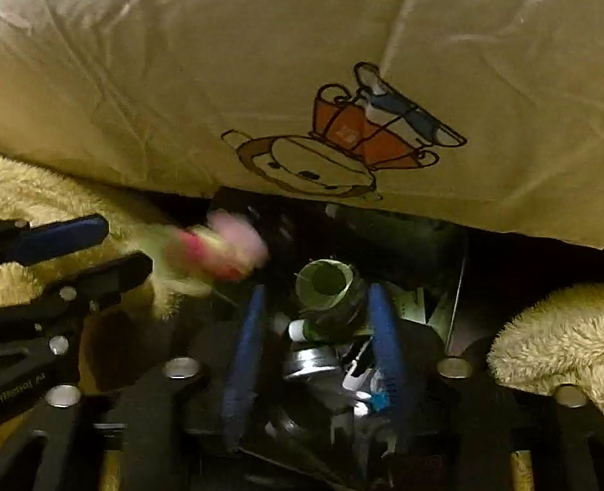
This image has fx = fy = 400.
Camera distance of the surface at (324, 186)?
200mm
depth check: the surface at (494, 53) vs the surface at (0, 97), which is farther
the surface at (0, 97)
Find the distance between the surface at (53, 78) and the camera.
158mm
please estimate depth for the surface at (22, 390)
91mm
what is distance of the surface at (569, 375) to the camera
207mm
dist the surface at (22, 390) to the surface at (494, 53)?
165mm
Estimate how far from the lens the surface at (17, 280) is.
205mm
